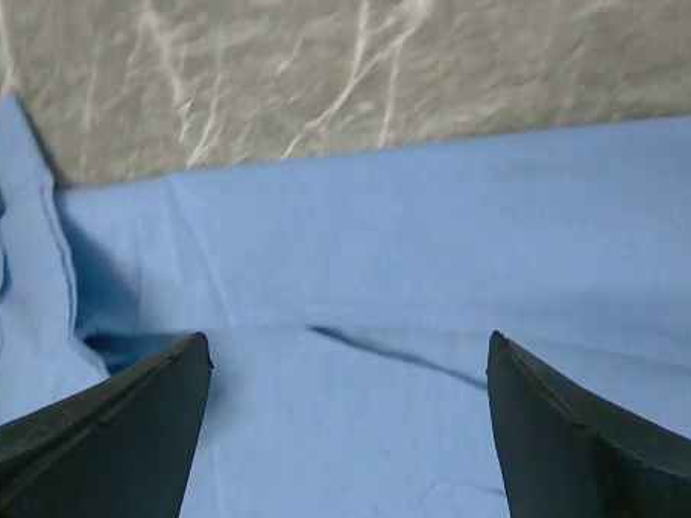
**Question:** How big is the sideways gap from the hand to the blue cloth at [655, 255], and which way?
**Answer:** right: 0.126 meters

**Question:** Looking down the gripper's axis, how far ahead of the tips is the blue cloth?
**Answer:** 0.087 meters

